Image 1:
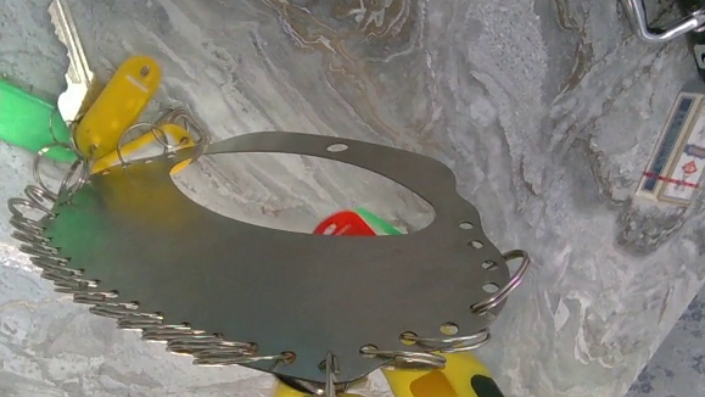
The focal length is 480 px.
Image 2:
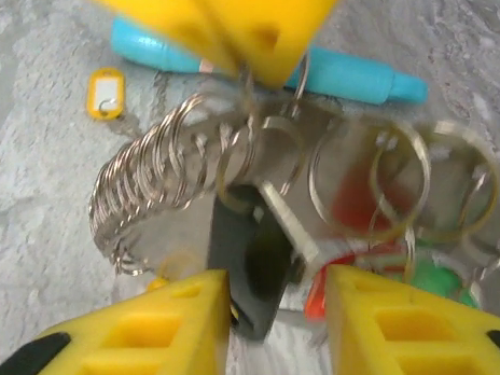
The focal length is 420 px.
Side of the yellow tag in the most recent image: left.
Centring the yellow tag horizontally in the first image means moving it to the right.
